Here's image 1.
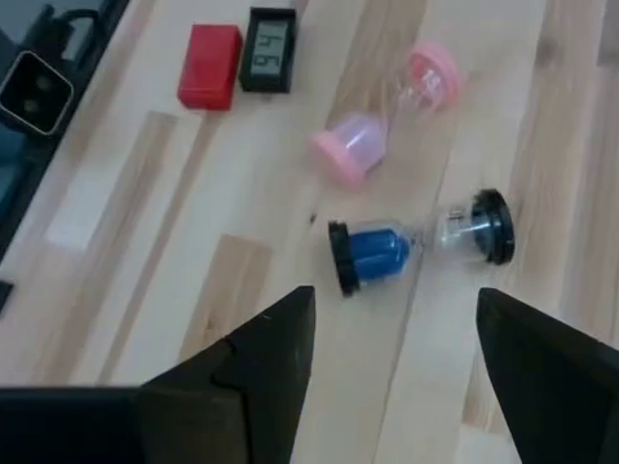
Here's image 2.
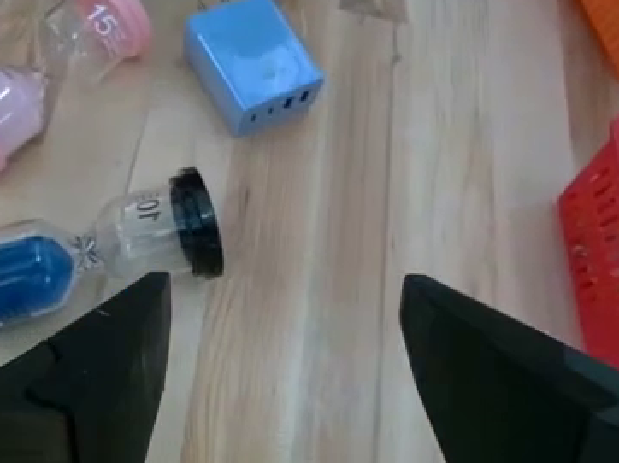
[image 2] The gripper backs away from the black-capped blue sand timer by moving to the right.
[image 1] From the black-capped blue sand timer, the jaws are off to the left as seen in the photo.
